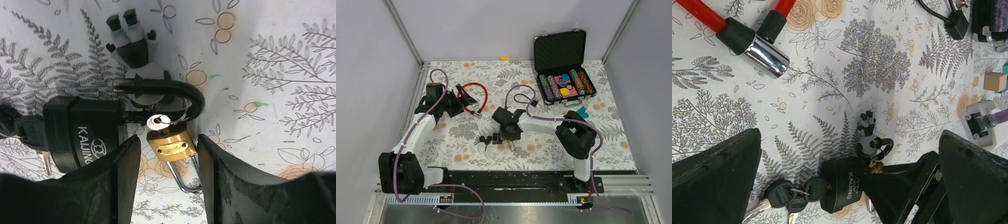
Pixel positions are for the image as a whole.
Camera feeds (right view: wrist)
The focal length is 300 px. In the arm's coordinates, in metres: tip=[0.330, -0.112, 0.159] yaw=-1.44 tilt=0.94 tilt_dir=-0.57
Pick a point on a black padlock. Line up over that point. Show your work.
Black padlock: pixel (855, 185)
Where the gripper would land: (735, 93)
Gap right in the image ≈ 0.120 m
Gap up in the image ≈ -0.120 m
Image right, in the arm's axes = (cos(yaw), sin(yaw)) = (cos(-1.44), sin(-1.44)) = (0.130, -0.991)
Image up, in the arm's axes = (-sin(yaw), cos(yaw)) = (0.991, 0.130)
Move = gap right * image right + gap up * image up = 0.120 * (0.130, -0.991) + (-0.120) * (0.991, 0.130) = (-0.103, -0.135) m
Target = tip + move = (0.330, -0.112) + (-0.103, -0.135) = (0.227, -0.247) m
Length of the move = sqrt((-0.103)^2 + (-0.135)^2) = 0.170 m
Lined up to begin with (within 0.02 m)? 0.170 >= 0.02, so no
